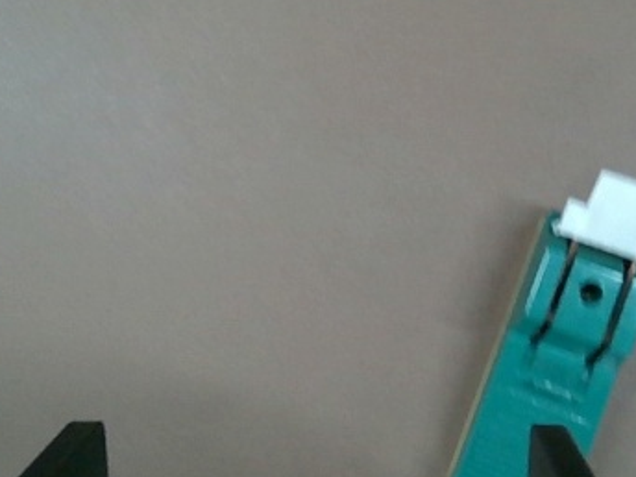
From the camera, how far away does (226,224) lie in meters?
0.33

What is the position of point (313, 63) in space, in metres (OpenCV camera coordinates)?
(-0.002, -0.082, 0.332)

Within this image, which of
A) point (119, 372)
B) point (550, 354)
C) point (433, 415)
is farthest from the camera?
point (119, 372)

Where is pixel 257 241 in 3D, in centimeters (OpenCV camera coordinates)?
(-2.6, 0.1, 32.6)

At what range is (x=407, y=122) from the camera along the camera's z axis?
1.055 feet

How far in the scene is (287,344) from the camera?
12.52 inches

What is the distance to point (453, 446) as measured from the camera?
0.990ft

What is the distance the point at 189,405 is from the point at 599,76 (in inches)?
9.18

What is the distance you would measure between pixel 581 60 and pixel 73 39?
0.24m

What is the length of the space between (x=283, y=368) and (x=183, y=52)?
6.14 inches

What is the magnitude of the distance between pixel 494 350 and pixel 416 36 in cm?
14.6

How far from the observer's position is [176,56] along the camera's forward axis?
1.127 feet

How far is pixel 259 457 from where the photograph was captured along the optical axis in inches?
12.35

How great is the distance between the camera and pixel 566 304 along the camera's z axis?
256 millimetres

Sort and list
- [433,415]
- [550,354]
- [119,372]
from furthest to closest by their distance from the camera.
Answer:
[119,372]
[433,415]
[550,354]

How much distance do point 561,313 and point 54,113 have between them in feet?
0.82

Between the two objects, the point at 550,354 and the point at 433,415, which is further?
the point at 433,415

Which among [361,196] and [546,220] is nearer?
[546,220]

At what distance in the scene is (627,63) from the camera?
1.014ft

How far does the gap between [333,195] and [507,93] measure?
0.299ft

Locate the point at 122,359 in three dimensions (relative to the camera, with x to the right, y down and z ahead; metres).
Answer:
(-0.086, 0.053, 0.329)

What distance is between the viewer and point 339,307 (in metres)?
0.32
